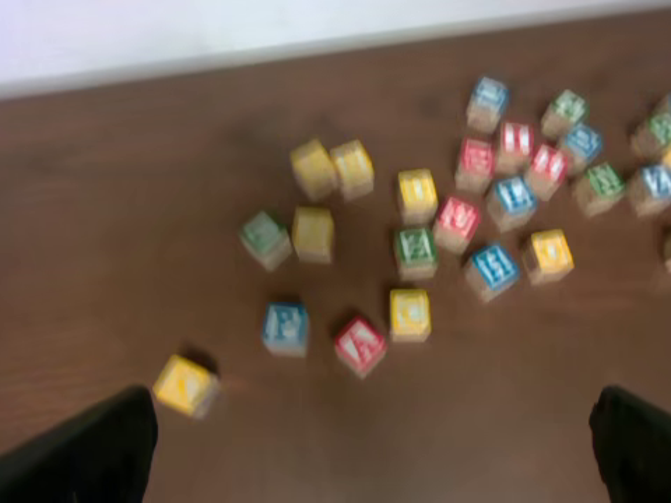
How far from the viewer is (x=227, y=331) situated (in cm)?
39.0

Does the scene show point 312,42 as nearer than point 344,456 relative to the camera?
No

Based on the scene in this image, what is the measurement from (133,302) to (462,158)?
0.322m

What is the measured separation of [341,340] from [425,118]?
0.257m

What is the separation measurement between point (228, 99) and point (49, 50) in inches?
6.94

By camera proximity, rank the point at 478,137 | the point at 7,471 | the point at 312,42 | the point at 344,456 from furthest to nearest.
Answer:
the point at 312,42 > the point at 478,137 > the point at 344,456 > the point at 7,471

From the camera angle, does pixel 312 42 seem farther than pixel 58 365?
Yes

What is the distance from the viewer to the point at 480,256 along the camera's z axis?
14.80 inches

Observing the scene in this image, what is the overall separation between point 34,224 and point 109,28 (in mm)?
202

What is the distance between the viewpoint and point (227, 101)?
1.608 ft

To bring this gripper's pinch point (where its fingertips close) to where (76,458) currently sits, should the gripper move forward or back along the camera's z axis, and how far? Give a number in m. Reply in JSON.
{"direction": "back", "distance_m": 0.017}

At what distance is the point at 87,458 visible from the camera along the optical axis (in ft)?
0.264

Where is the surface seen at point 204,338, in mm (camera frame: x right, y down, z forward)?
(-108, 73, 389)

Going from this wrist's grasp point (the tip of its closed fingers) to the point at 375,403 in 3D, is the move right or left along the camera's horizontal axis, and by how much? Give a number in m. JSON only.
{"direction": "right", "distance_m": 0.026}

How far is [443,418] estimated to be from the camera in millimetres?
354

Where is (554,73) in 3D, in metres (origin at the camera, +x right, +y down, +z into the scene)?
(0.246, -0.201, 0.491)

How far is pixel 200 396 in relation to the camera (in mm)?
342

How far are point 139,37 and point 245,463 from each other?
418mm

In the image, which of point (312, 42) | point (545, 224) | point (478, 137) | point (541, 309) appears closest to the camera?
point (541, 309)

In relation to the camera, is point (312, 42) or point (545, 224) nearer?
point (545, 224)

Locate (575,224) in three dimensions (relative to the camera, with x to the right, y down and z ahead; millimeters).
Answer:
(229, -26, 416)

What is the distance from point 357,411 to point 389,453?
0.040 metres

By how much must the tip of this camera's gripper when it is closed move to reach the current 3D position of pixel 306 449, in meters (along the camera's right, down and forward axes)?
(-0.028, 0.118, 0.255)

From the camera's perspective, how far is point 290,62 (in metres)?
0.509

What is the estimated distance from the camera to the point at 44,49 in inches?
18.39

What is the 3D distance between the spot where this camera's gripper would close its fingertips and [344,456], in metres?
0.281

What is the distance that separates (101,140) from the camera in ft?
1.560
